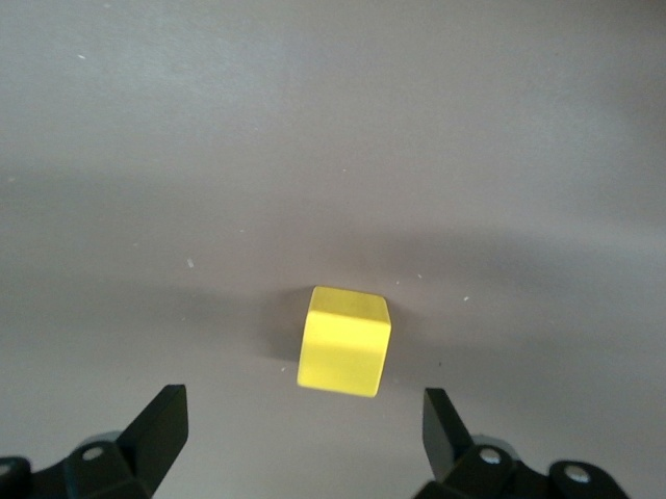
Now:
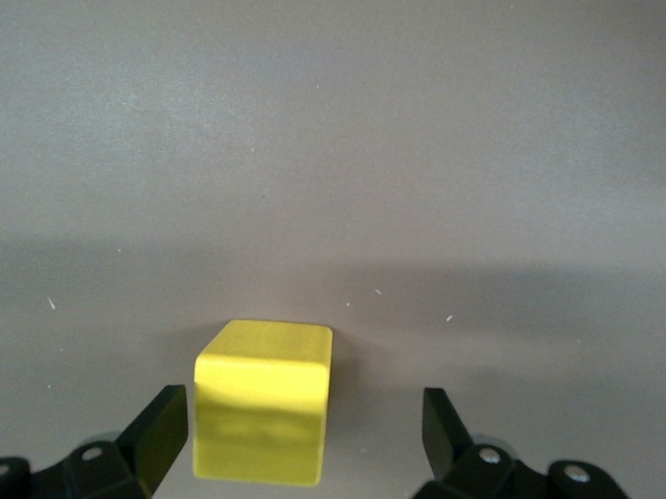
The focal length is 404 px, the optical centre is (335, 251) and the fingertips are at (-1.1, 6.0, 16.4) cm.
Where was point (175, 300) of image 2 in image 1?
[277, 269]
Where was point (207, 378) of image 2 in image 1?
[313, 326]
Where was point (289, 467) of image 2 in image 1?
[358, 385]
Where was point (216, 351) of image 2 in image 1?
[319, 309]
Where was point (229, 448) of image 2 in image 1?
[321, 370]
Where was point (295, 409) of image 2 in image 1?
[367, 350]
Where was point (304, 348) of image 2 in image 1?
[372, 311]
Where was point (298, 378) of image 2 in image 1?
[372, 332]
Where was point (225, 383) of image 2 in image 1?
[324, 330]
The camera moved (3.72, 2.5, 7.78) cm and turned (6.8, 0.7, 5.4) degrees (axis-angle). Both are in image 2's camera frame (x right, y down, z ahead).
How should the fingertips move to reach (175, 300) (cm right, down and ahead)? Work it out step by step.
Same point in image 1: (277, 269)
Lens distortion: small
With the camera's turn undone = (277, 269) rotated by (-6.8, -0.7, -5.4) degrees = (275, 323)
Shift in x = 275 - 175 = 100 px
Pixels from centre = 275 - 335 = -60 px
Depth = (focal length * move right - pixels from centre * move ahead) / shift = (404 * 3.72 - (-60) * 7.78) / 100 = (1502.88 - (-466.8)) / 100 = 1969.68 / 100 = 19.7 cm
Right of the camera = (x - centre x) * depth / focal length = (175 - 335) * 19.7 / 404 = -7.8 cm
Down from the camera = (y - centre y) * depth / focal length = (300 - 251) * 19.7 / 404 = 2.4 cm
Offset = (right, down, depth) - fingertips = (-7.8, 2.4, 19.7) - (-1.1, 6.0, 16.4) = (-6.7, -3.6, 3.3) cm
Between the fingers? no
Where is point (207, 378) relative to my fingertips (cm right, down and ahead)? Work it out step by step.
Same point in image 1: (313, 326)
Lens distortion: small
With the camera's turn undone = (313, 326) rotated by (-6.8, -0.7, -5.4) degrees = (317, 379)
Shift in x = 317 - 207 = 110 px
Pixels from centre = 317 - 335 = -18 px
Depth = (focal length * move right - pixels from centre * move ahead) / shift = (404 * 3.72 - (-18) * 7.78) / 110 = (1502.88 - (-140.04)) / 110 = 1642.92 / 110 = 14.9 cm
Right of the camera = (x - centre x) * depth / focal length = (207 - 335) * 14.9 / 404 = -4.7 cm
Down from the camera = (y - centre y) * depth / focal length = (378 - 251) * 14.9 / 404 = 4.7 cm
Offset = (right, down, depth) - fingertips = (-4.7, 4.7, 14.9) - (-1.1, 6.0, 16.4) = (-3.6, -1.3, -1.5) cm
Between the fingers? maybe
